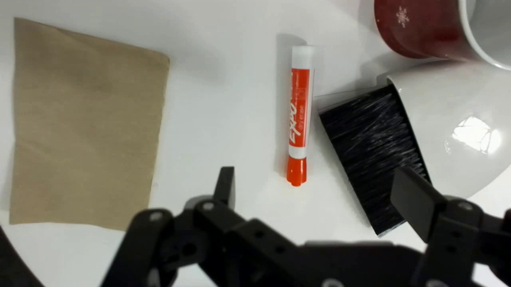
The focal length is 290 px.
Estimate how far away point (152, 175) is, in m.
0.257
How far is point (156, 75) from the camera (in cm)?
22.7
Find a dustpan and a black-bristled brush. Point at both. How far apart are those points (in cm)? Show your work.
Dustpan: pixel (451, 120), depth ≈ 24.0 cm
Black-bristled brush: pixel (371, 155), depth ≈ 25.0 cm
Offset across the image ≈ 6.8 cm
Depth offset = 25.0 − 24.0 = 1.0 cm
Total distance = √(offset across the image² + depth offset²) = √(6.8² + 1.0²) = 6.9 cm
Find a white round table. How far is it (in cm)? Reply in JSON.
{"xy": [224, 128], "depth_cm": 24.9}
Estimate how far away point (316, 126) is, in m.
0.257
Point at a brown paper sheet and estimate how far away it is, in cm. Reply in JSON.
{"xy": [88, 128], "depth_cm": 23.5}
